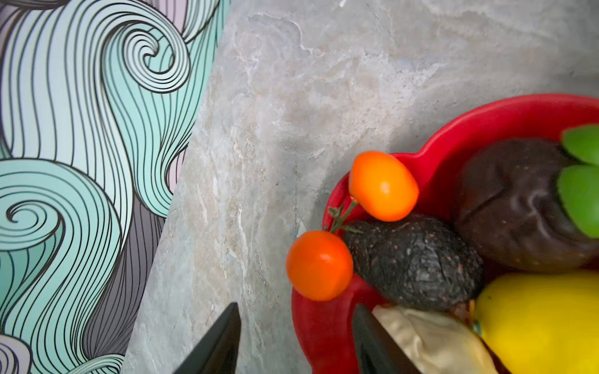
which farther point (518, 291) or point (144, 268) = Point (144, 268)
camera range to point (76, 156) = 32 cm
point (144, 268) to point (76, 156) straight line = 25 cm
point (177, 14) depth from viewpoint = 35 cm
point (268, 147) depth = 28 cm
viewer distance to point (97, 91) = 31 cm
